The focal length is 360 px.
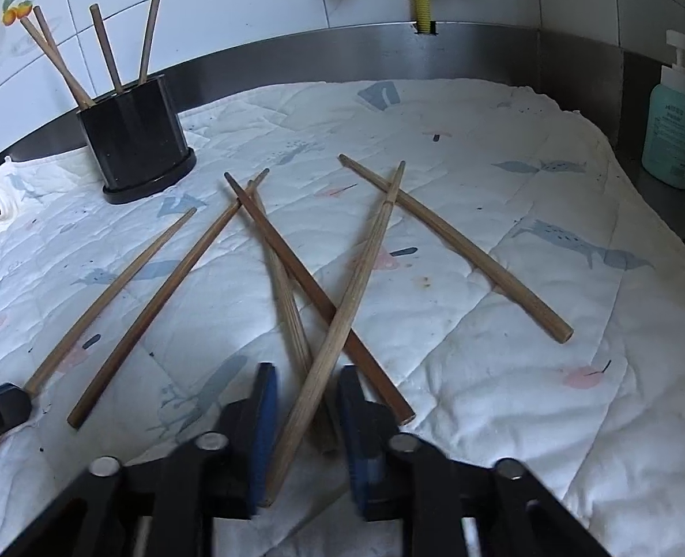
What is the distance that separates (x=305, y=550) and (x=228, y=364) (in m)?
0.084

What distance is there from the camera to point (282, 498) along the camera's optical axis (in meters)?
0.098

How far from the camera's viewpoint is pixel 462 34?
1.191 feet

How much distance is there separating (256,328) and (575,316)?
5.84 inches

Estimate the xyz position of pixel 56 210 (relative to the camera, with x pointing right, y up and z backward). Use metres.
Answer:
(-0.369, 0.090, -0.343)

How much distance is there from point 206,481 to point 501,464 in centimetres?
6.8

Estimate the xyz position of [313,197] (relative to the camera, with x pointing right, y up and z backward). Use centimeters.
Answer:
(-2.0, 5.8, -24.8)

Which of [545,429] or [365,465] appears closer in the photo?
[365,465]

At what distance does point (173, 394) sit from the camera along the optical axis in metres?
0.133

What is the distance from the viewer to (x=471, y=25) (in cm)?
35.6

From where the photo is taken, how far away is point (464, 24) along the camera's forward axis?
1.164 feet

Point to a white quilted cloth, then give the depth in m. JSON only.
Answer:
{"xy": [534, 401], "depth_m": 0.111}

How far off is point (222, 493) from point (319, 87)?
1.367ft

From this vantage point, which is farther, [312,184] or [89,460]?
[312,184]

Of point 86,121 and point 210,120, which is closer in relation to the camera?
point 86,121

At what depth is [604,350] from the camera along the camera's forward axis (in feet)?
0.397

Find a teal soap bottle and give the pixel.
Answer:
[672, 124]

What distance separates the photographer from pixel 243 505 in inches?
2.48

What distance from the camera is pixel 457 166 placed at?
0.854ft
